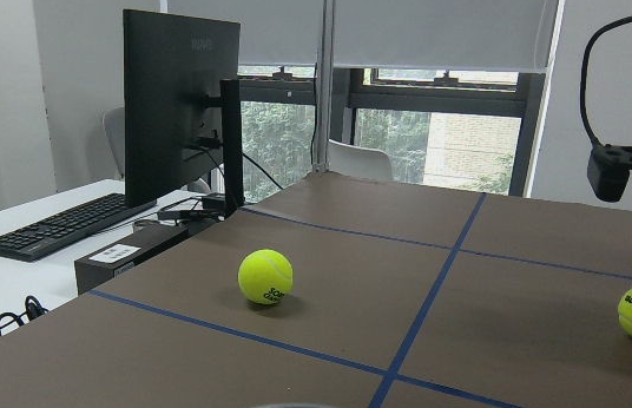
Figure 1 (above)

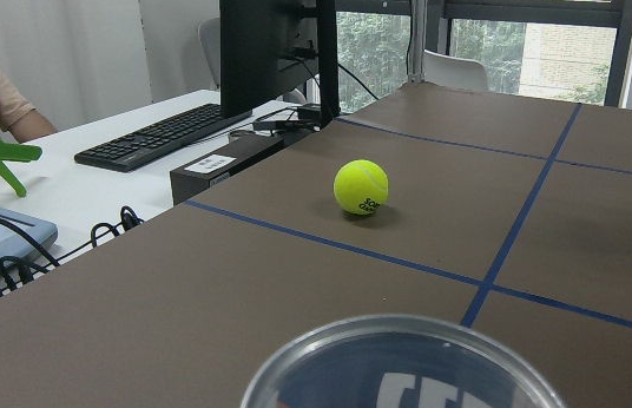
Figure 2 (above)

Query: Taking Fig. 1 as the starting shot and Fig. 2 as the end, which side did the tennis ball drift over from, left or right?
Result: left
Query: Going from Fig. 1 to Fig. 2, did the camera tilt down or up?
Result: down
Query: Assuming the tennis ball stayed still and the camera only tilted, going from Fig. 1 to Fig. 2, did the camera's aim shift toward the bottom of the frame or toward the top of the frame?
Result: toward the bottom of the frame
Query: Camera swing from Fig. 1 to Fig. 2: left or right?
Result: left
